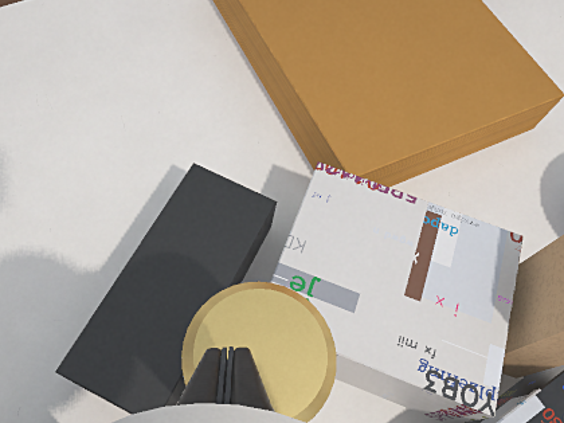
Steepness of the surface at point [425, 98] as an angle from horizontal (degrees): 0 degrees
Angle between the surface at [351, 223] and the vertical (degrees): 90 degrees
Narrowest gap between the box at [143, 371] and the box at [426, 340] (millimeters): 15 mm
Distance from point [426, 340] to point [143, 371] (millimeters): 145 mm
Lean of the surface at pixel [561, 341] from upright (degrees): 0 degrees
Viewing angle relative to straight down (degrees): 28 degrees
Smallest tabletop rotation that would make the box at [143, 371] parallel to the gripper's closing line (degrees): 63 degrees
